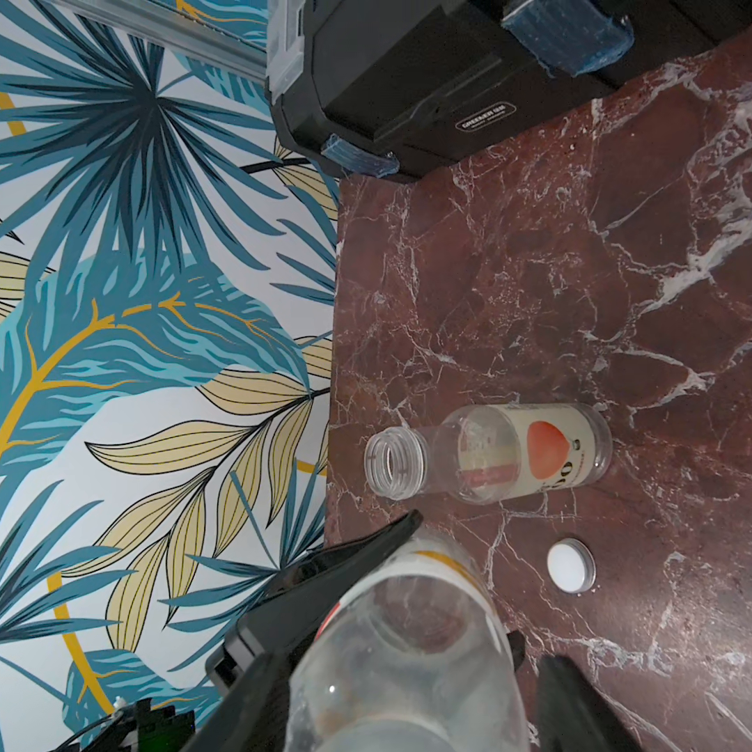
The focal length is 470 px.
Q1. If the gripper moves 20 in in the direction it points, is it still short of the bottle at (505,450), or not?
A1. No.

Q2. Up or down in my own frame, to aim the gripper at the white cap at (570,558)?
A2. Down.

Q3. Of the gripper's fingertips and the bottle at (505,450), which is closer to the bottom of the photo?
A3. The gripper's fingertips.

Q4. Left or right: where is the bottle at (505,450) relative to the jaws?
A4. Right.

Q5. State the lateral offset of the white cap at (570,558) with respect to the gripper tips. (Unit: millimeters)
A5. 130 mm to the right.

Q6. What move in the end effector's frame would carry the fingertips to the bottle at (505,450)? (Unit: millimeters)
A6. 58 mm to the right, then 69 mm down, then 200 mm forward.

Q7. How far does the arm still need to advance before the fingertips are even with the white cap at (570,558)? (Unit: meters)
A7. ~0.24 m.

